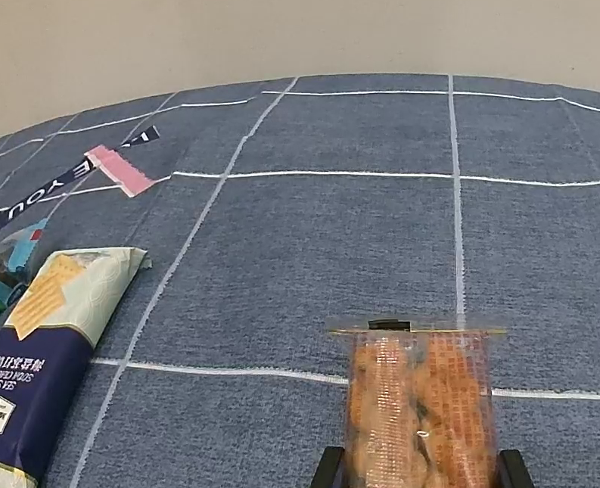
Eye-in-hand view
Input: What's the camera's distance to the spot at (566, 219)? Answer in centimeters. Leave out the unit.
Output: 19.1
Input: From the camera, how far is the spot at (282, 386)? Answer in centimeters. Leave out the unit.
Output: 14.7
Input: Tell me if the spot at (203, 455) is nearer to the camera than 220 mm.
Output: yes
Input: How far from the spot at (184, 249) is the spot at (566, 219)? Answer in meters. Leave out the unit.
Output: 0.178
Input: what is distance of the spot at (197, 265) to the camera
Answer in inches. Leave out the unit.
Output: 8.1
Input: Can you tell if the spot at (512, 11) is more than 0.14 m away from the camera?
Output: yes
